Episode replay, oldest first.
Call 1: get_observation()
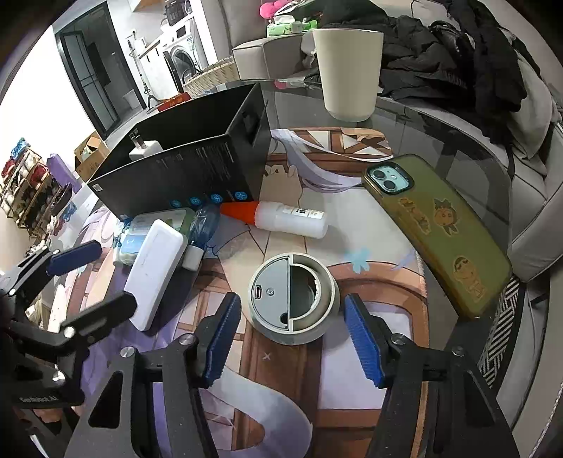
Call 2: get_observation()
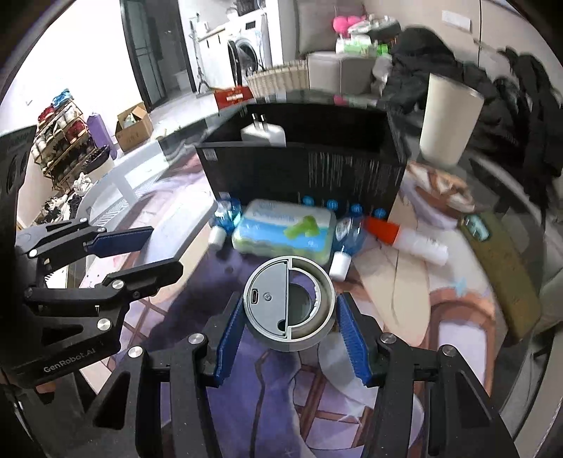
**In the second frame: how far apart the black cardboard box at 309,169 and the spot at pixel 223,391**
Around 6.8 in, point to point.

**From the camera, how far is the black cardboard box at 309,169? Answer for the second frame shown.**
Looks like 6.2 in.

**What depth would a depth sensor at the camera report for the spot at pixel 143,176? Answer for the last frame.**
Roughly 12.0 in.

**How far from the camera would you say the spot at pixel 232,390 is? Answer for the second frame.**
I'd estimate 4.6 in.

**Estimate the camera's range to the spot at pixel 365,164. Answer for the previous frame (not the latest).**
I'd estimate 7.5 in.

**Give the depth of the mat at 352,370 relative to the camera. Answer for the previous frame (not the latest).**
Around 4.2 in.

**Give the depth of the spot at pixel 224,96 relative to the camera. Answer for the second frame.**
I'd estimate 44.3 in.

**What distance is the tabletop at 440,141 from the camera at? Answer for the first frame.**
The camera is 8.7 in from the tabletop at 440,141.

